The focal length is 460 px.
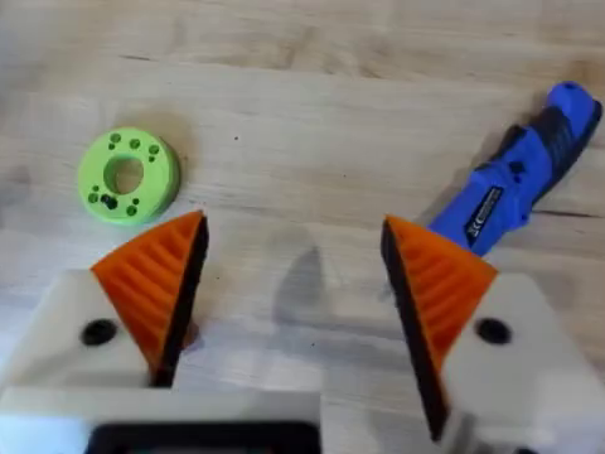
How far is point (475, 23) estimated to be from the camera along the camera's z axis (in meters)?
0.415

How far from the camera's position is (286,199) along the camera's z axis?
0.407 m

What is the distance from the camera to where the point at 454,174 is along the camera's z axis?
398mm

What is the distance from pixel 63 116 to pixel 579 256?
0.476m

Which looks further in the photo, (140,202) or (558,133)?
(140,202)

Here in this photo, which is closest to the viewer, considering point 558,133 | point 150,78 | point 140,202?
point 558,133

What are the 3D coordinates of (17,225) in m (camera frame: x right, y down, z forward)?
(-0.269, -0.002, 0.424)

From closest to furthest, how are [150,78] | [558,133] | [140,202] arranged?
[558,133] → [140,202] → [150,78]

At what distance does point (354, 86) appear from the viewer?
416 mm

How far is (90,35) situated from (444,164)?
1.185 feet

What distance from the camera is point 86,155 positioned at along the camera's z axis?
410 mm

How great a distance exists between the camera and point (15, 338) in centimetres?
40.9

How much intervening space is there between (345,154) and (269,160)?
69 millimetres

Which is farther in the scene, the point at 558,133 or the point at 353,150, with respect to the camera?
the point at 353,150

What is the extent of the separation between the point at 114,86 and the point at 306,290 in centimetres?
26.8

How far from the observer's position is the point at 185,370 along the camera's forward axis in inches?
15.51

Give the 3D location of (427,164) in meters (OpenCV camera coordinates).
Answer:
(0.108, -0.054, 0.401)

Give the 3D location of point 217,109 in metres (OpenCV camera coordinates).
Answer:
(-0.079, -0.110, 0.424)

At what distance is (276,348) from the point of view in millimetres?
391

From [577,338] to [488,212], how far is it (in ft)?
0.422

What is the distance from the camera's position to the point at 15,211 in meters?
0.426

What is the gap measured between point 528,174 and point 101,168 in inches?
13.96
